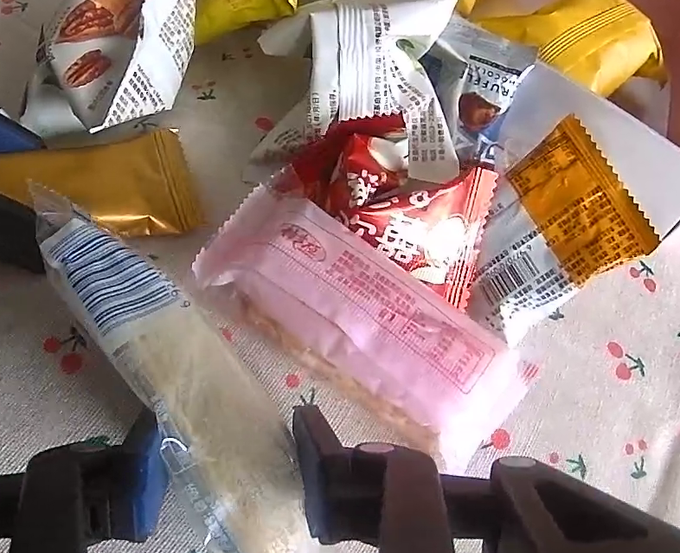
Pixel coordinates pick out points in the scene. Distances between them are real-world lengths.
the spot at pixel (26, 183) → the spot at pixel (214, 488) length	108 mm
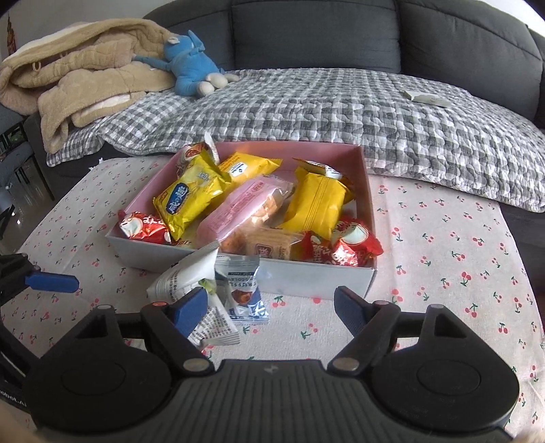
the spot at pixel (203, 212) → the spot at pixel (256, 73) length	600 mm
